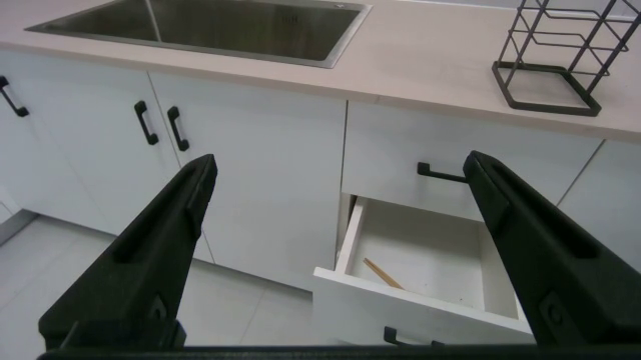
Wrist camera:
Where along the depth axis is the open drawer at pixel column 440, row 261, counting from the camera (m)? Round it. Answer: That's 0.76 metres.
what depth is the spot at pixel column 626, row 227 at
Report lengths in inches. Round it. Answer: It's 22 inches away.
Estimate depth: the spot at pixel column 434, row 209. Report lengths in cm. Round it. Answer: The spot at pixel column 434, row 209 sits about 64 centimetres away.
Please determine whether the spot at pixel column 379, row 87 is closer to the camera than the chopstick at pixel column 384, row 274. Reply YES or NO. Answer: YES.
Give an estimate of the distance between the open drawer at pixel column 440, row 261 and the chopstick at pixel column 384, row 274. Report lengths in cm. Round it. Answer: Approximately 14 centimetres.
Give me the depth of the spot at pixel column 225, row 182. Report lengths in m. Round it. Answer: It's roughly 0.75 metres from the lens.
